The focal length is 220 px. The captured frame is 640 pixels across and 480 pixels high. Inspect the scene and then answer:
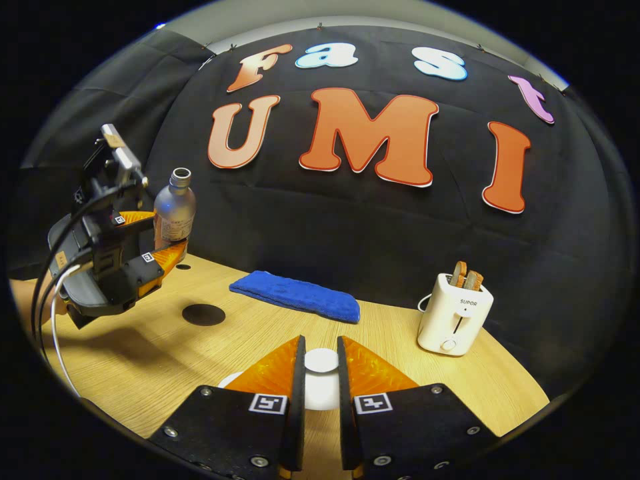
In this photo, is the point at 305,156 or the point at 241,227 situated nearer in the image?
the point at 305,156

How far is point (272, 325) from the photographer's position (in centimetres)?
42.0

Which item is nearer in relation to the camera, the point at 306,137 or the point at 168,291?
the point at 168,291

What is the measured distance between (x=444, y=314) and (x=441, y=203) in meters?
0.32

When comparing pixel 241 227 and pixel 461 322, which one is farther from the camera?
pixel 241 227

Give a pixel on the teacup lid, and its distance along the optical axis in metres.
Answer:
(321,361), 0.111 metres

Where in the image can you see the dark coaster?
(204,314)

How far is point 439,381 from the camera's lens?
0.25 metres

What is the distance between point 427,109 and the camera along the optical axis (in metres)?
0.42

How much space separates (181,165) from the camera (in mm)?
747

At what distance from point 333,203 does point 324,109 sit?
337 mm

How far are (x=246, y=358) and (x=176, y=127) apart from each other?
1122 millimetres

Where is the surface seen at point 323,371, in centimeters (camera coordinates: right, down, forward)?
(0.2, 8.6, 10.2)

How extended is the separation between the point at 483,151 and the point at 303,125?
528 mm

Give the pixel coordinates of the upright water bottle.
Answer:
[175, 215]

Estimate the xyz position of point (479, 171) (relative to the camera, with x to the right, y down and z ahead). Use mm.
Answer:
(417, -208, 413)

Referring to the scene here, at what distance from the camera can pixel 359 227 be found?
579 mm

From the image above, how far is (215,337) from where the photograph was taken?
1.064 feet

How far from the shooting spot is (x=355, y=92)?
48.6 centimetres

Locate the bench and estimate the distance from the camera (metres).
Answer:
[157,359], 0.207 metres

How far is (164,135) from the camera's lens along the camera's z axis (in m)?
0.75
